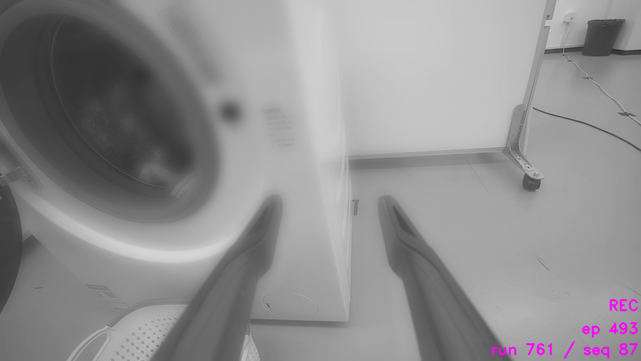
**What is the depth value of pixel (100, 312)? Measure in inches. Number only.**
25.3

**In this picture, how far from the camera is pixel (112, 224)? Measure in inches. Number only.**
16.9

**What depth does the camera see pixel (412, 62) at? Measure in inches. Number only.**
29.7

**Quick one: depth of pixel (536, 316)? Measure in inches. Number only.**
19.0

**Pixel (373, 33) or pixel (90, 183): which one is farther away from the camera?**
pixel (373, 33)

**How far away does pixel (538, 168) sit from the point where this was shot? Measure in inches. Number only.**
34.8

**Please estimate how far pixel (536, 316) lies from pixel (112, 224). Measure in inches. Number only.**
33.0

